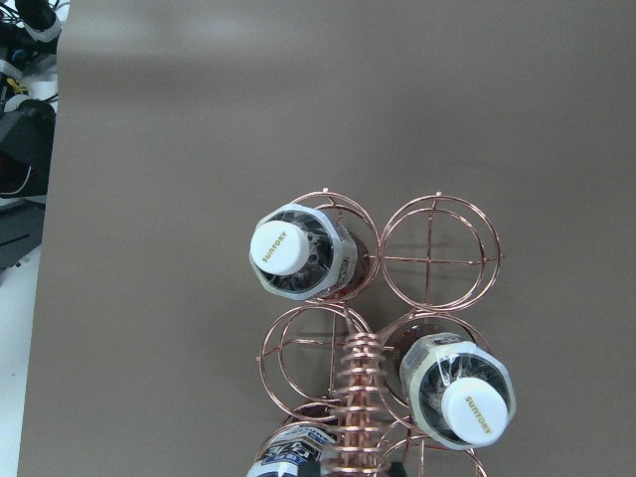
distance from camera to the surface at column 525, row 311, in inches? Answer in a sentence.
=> The camera is separated from the surface at column 525, row 311 by 18 in.
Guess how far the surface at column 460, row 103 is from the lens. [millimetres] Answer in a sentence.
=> The surface at column 460, row 103 appears at a camera distance of 478 mm.
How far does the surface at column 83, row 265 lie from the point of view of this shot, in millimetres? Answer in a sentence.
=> The camera sees the surface at column 83, row 265 at a depth of 488 mm.
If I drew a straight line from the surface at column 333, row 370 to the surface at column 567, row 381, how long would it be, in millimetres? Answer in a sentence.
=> Between the surface at column 333, row 370 and the surface at column 567, row 381, the distance is 229 mm.
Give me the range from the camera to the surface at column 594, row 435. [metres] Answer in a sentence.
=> Measured from the camera, the surface at column 594, row 435 is 0.45 m away.
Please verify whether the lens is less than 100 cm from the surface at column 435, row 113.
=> yes
